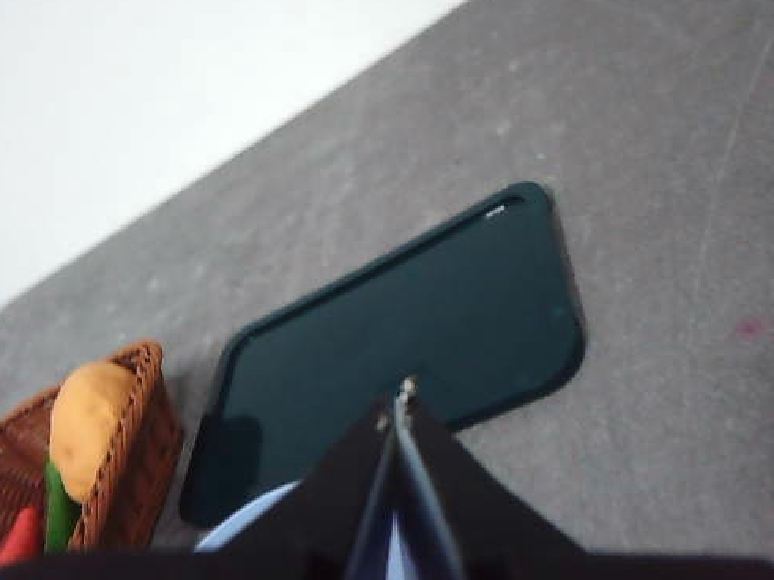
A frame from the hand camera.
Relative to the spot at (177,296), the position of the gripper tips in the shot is lower.
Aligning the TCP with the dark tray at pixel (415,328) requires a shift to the right.
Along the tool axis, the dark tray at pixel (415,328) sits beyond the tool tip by 10.7 in.
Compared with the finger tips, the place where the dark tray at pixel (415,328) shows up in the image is higher.
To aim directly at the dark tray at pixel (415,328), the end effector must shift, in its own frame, down.
